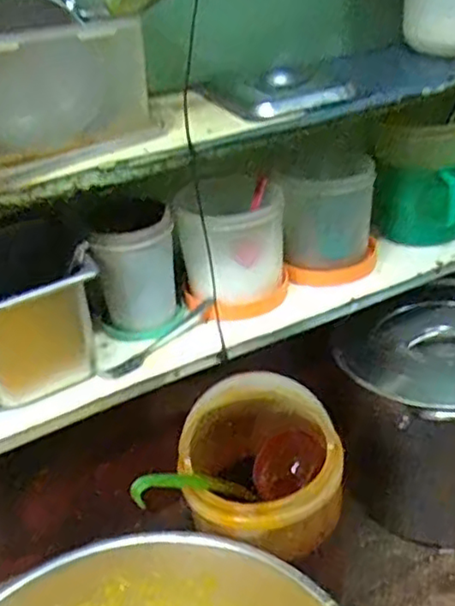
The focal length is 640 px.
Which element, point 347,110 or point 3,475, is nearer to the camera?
point 347,110

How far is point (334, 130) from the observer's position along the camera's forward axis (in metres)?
0.723

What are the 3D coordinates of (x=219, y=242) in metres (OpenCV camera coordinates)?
(-0.009, -0.074, 0.781)

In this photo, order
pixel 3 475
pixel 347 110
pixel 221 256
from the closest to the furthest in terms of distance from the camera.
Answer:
pixel 347 110 < pixel 221 256 < pixel 3 475

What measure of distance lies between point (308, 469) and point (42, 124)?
51.4 centimetres

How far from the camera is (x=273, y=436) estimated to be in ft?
2.681

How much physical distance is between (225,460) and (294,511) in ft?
0.531

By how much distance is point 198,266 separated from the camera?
0.782 metres

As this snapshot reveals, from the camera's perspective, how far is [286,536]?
0.721 metres

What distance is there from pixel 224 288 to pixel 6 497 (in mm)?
427

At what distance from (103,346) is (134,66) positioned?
1.118 ft

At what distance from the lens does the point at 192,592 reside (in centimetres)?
72.3

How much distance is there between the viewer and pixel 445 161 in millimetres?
904

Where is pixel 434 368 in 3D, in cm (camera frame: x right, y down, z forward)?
(27.3, 8.6, 84.3)

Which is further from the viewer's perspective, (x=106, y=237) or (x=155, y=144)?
(x=106, y=237)

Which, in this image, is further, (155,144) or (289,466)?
(289,466)

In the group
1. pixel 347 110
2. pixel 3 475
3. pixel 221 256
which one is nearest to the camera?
pixel 347 110

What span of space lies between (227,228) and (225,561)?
0.376 m

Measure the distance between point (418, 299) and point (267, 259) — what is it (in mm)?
284

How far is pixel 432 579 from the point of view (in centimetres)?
83.5

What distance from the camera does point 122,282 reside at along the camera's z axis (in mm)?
748

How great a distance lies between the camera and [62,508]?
93.8 cm

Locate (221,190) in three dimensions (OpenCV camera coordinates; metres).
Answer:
(-0.007, -0.129, 0.736)
